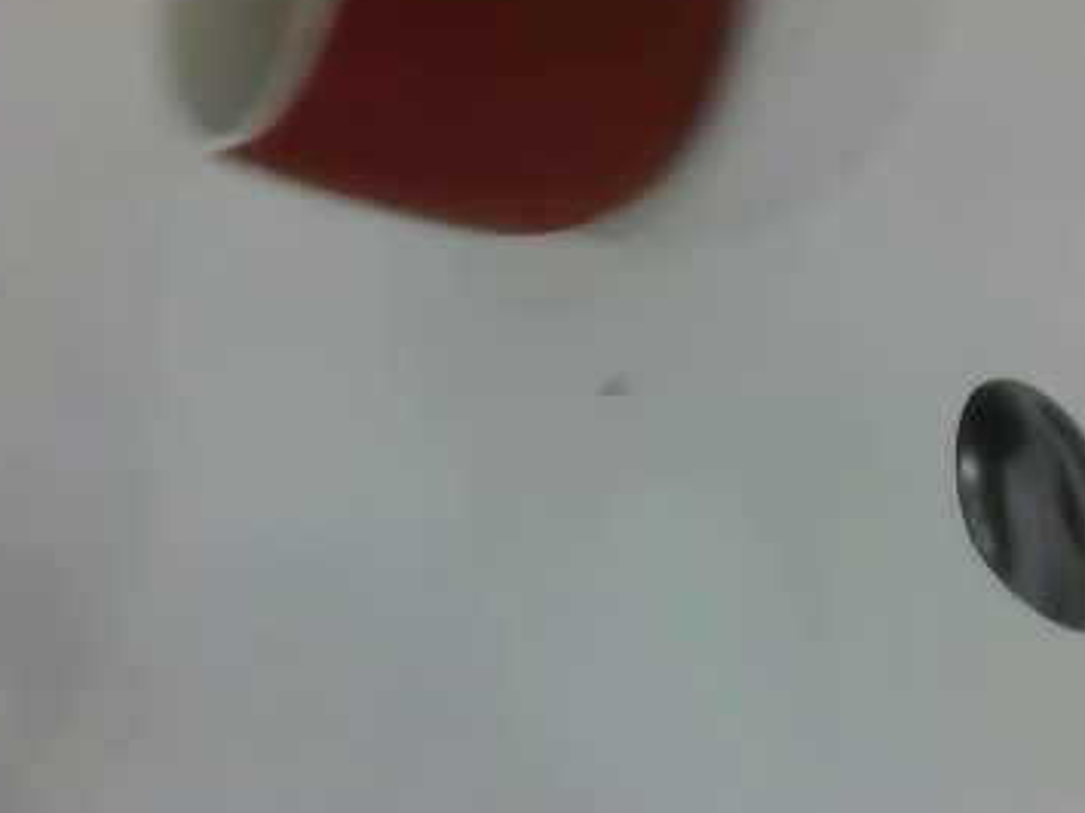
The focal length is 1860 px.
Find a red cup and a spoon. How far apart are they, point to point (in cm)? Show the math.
Red cup: at (449, 13), depth ≈ 33.3 cm
Spoon: at (1034, 495), depth ≈ 19.8 cm
Gap across the image ≈ 11.7 cm
Depth gap = 33.3 - 19.8 = 13.5 cm
Total distance = √(gap across the image² + depth gap²) = √(11.7² + 13.5²) = 17.9 cm
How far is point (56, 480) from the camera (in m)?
0.66
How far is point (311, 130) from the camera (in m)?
0.33
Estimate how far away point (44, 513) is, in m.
0.67
